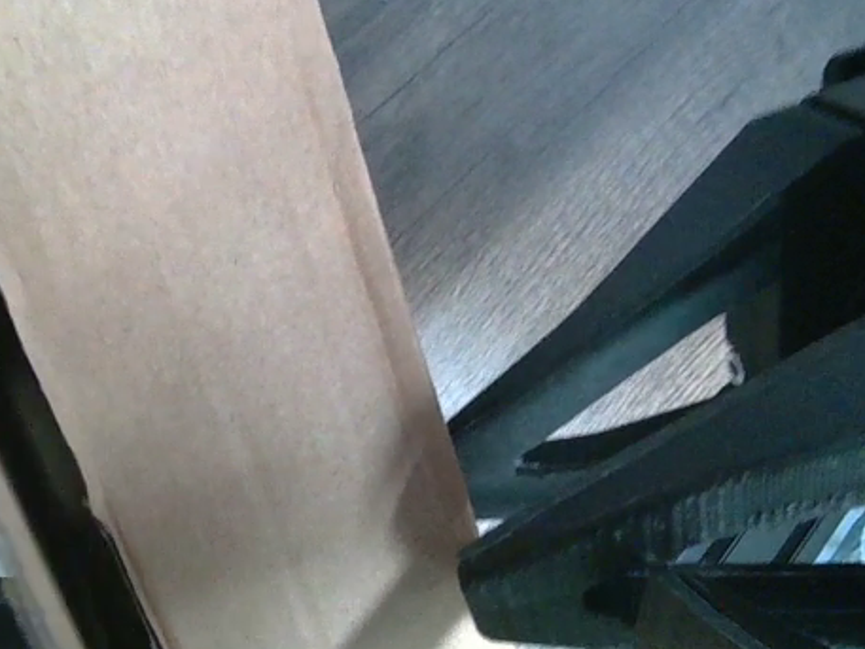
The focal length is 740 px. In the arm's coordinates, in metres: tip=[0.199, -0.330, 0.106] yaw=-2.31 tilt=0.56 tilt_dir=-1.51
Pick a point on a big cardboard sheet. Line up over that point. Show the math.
Big cardboard sheet: pixel (118, 52)
Where the gripper would land: (329, 604)
Offset right in the image ~ -0.027 m
Offset up in the image ~ 0.069 m
Image right, in the arm's axes = (cos(yaw), sin(yaw)) = (cos(-2.31), sin(-2.31)) = (-0.674, -0.739)
Image up, in the arm's axes = (-sin(yaw), cos(yaw)) = (0.739, -0.674)
Move = offset right * image right + offset up * image up = -0.027 * (-0.674, -0.739) + 0.069 * (0.739, -0.674) = (0.069, -0.027) m
New position = tip + move = (0.199, -0.330) + (0.069, -0.027) = (0.268, -0.357) m
Length of the move = sqrt(0.069**2 + (-0.027)**2) = 0.074 m
Lined up already (within 0.02 m)? 0.074 >= 0.02, so no
